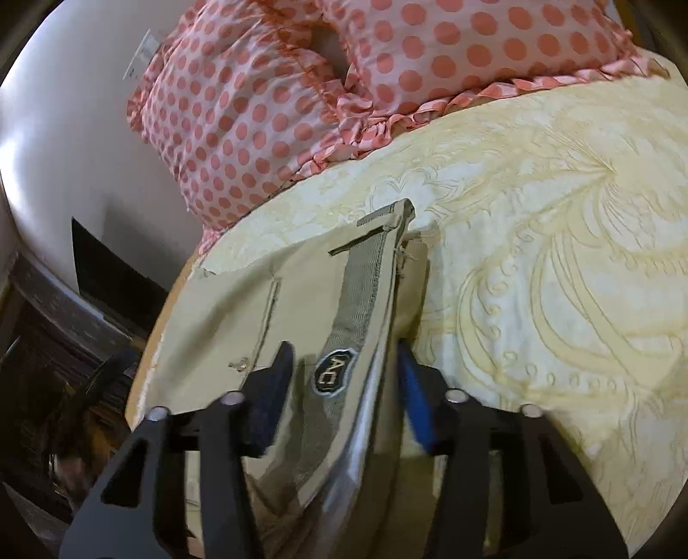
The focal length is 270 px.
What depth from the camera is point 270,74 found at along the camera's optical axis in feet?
0.97

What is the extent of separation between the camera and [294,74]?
0.986 feet

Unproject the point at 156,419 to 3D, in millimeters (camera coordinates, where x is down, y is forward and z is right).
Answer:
(46, 62, -62)

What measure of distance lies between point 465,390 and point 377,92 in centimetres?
34.0

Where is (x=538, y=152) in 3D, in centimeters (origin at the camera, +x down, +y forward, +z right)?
(-8.3, 12.2, 12.6)

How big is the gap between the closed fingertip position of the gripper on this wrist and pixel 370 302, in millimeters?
29

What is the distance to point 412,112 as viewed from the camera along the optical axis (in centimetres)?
26.6

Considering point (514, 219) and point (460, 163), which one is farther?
point (460, 163)

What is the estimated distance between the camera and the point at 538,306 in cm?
8.4

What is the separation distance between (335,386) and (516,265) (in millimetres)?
99

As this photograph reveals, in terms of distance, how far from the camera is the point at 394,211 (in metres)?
0.16

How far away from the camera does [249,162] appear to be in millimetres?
385

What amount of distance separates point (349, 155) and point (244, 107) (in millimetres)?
204

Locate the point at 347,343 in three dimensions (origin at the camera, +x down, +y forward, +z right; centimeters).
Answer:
(3.1, 12.7, 0.2)

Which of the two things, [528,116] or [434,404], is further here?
[528,116]

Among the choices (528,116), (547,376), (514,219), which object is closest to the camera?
(547,376)

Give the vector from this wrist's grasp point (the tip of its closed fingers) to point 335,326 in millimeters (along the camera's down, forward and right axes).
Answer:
(-12, 11, -6)

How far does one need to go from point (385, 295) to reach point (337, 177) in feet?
0.66

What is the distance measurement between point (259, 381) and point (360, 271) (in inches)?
3.31

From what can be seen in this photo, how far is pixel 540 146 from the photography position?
12.2 cm

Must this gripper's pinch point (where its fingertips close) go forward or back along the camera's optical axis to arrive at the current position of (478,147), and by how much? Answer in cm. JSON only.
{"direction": "forward", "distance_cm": 2.8}

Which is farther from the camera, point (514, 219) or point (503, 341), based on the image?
point (514, 219)

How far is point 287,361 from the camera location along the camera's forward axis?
0.11 m

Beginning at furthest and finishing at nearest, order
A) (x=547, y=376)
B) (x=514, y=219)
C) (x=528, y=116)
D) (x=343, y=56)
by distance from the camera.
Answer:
(x=343, y=56) > (x=528, y=116) > (x=514, y=219) > (x=547, y=376)

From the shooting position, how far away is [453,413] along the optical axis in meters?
0.07

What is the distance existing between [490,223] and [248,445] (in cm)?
14.2

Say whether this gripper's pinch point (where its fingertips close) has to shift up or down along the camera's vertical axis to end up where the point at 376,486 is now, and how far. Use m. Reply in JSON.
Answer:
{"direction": "down", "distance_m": 0.045}
